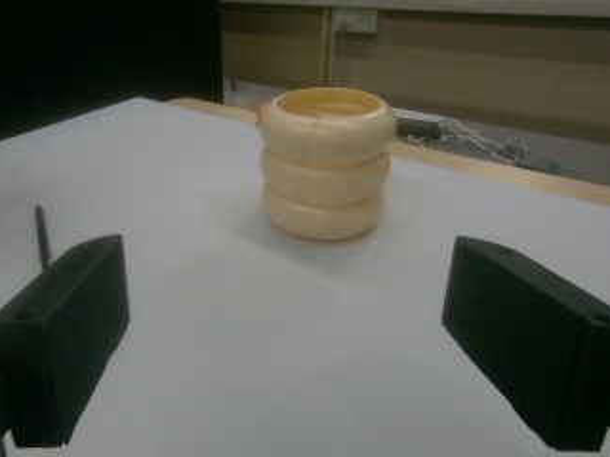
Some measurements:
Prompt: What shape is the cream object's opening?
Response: Round

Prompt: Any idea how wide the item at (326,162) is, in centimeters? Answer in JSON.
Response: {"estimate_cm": 9.8}

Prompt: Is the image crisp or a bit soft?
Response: The image is a bit soft and grainy.

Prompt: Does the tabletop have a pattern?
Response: No, the tabletop surface is plain white.

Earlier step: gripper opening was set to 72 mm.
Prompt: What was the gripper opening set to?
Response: The gripper opening was set to 72 mm.

